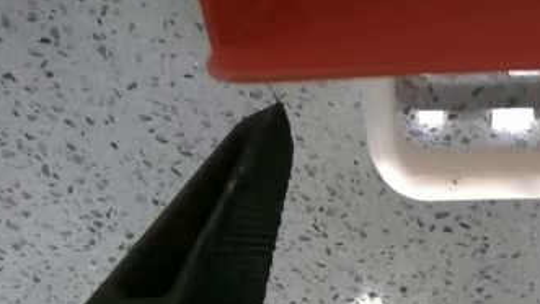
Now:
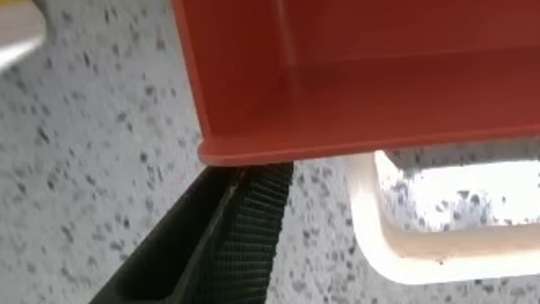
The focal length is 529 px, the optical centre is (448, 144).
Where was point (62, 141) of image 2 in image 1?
out of view
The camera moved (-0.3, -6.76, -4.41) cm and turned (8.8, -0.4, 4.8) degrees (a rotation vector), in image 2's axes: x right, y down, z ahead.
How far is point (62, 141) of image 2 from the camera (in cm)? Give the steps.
Same point in image 1: out of view, so can't triangulate
Estimated depth: about 16.6 cm
